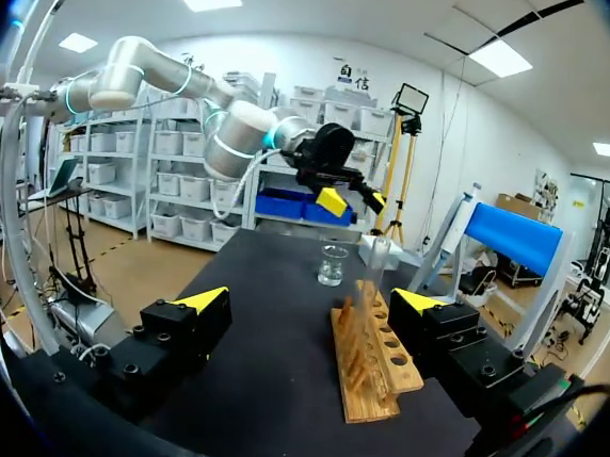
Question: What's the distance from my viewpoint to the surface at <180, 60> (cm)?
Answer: 196.9 cm

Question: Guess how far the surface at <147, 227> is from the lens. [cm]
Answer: 205.7 cm

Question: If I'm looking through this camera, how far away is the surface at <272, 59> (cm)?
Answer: 201.9 cm

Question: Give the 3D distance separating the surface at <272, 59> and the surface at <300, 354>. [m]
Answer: 2.747 m

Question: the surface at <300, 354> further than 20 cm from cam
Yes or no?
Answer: yes

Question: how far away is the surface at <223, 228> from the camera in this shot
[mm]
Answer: 2054 mm

